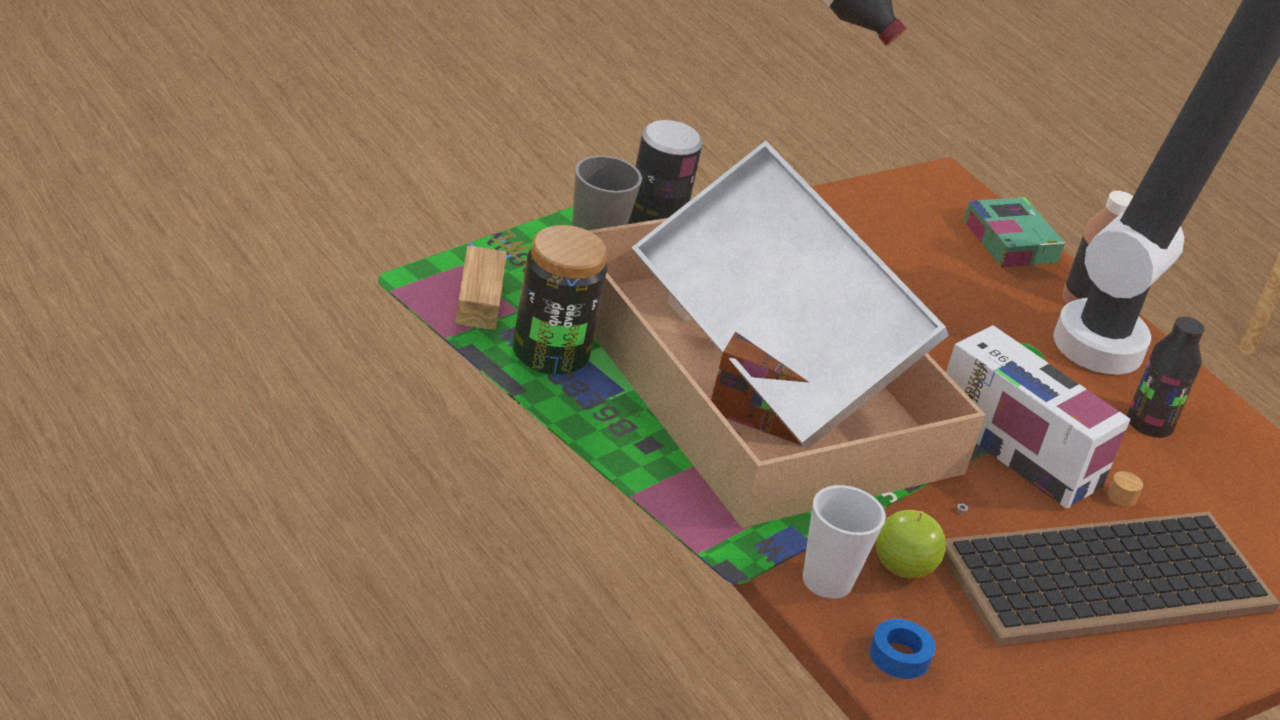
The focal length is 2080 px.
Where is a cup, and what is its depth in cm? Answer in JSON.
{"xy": [840, 539], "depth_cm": 181.7}
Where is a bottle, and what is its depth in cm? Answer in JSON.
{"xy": [1167, 380], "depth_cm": 211.1}
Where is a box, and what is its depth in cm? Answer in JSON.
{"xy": [1013, 232], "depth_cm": 237.4}
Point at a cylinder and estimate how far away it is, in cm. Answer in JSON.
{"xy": [1125, 489], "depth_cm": 203.9}
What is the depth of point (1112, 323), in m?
2.211
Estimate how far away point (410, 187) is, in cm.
359.7
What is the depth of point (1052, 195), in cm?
395.7
